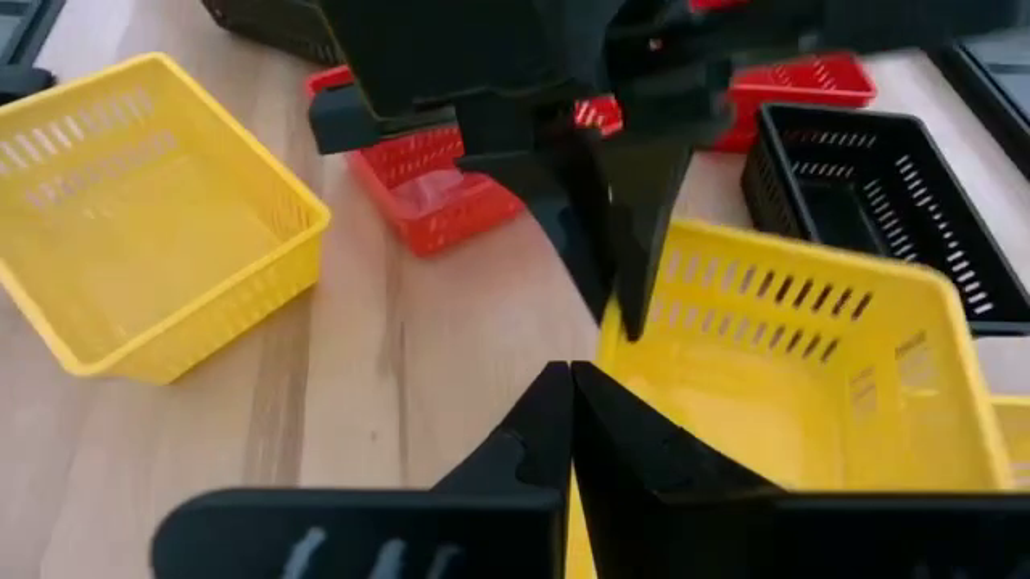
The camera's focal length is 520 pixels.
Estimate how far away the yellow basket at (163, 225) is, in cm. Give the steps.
Real size: about 15.1 cm
Edge pixels: (55, 88), (229, 339)
Size in the image = sqrt((229 - 55)^2 + (339 - 88)^2) = 305 px
Depth = focal length * real size / size in the image = 520 * 15.1 / 305 = 25.7 cm
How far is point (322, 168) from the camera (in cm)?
31.9
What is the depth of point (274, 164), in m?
0.239
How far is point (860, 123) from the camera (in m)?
0.327
